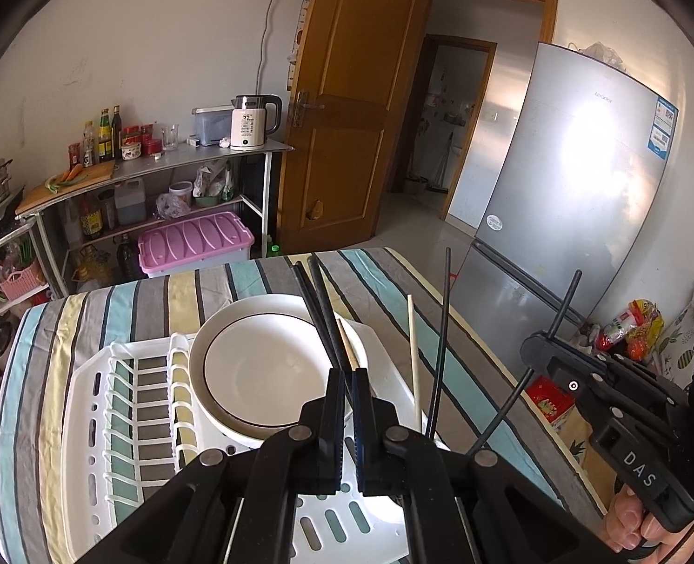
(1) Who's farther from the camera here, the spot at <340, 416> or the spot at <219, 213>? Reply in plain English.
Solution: The spot at <219, 213>, by depth.
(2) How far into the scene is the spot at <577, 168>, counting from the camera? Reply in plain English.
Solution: 56.9 centimeters.
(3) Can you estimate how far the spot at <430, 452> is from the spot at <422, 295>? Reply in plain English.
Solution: 42.0 centimeters or so.
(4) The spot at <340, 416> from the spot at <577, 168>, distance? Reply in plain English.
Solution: 89.7 centimeters
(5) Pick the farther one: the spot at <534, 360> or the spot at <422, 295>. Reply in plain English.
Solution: The spot at <422, 295> is more distant.
